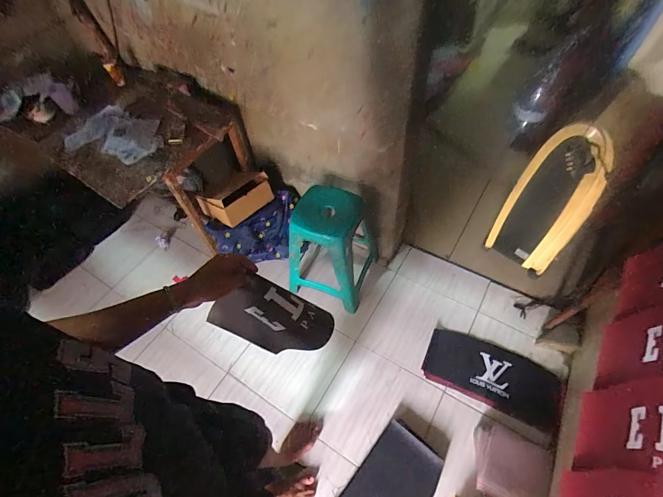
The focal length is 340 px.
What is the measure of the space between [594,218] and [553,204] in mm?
213

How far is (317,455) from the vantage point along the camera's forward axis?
1187 mm

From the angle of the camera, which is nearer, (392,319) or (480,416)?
(480,416)

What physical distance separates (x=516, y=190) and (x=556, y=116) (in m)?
0.859

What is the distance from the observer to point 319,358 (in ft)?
4.564

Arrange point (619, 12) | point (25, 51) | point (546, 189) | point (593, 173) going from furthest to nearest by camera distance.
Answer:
1. point (25, 51)
2. point (619, 12)
3. point (546, 189)
4. point (593, 173)

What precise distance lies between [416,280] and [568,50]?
134.5 centimetres

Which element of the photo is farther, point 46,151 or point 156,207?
point 156,207

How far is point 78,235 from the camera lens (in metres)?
1.327

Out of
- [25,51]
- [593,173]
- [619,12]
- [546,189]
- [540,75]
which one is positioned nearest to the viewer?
[593,173]

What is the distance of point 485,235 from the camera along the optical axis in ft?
5.007

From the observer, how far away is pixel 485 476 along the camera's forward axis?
110.7 cm

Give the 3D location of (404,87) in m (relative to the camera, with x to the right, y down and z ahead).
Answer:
(0.216, -0.479, 1.010)

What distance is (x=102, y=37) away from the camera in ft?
5.259

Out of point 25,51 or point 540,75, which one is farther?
point 540,75

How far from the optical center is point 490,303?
4.923 feet

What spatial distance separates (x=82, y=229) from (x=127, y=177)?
1.144 ft

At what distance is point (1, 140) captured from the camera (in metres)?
1.213

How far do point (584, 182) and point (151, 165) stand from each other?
1.450 meters

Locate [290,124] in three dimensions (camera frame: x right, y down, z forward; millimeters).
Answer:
(-169, -506, 1387)

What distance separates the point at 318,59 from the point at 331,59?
5.4cm

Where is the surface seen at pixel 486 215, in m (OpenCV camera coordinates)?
(0.750, -0.161, 1.644)

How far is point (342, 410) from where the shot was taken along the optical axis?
1280 millimetres
